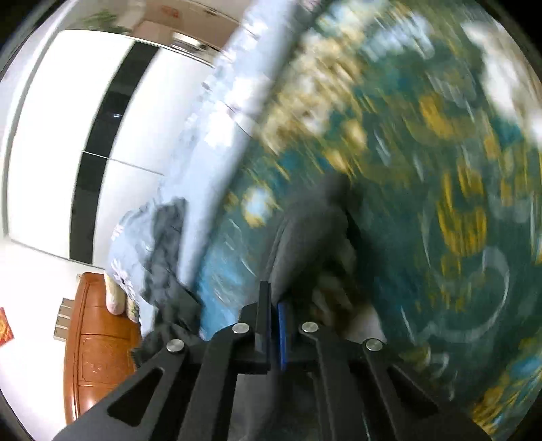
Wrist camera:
**Which would the camera see as farther away: the blurred teal floral bedspread near [439, 170] or the quilt near [217, 112]? Answer in a sentence.**
My answer is the quilt.

**Nearer to camera: the point at [287, 59], or the point at [399, 275]? Tell me briefly.**
Closer: the point at [399, 275]

**Work out how far the quilt near [217, 112] is from the point at [399, 275]. Give it in mm. Roughly is fine. Answer in a sentence.**
My estimate is 531 millimetres.

**Which of the point at [235, 336] and the point at [219, 235] is the camera farther from? Tell me briefly.**
Looks like the point at [219, 235].

**Distance of the blurred teal floral bedspread near [439, 170] relative to the point at [287, 59] in mm? Roughly is fine. Tell me briefly.**
~416 millimetres

**How far does the camera sit from the point at [185, 140] in mm? Roughly is fine. Answer in a sentence.**
It's roughly 909 millimetres from the lens.

